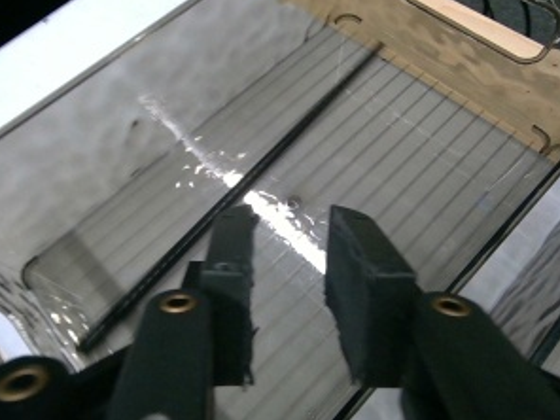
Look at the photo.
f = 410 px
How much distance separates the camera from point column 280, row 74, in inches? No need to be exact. 10
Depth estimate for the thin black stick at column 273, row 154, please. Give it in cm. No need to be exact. 23
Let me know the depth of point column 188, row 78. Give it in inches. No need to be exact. 8
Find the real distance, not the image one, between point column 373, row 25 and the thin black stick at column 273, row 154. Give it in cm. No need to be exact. 11
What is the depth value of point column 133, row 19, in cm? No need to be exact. 28
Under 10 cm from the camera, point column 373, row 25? No
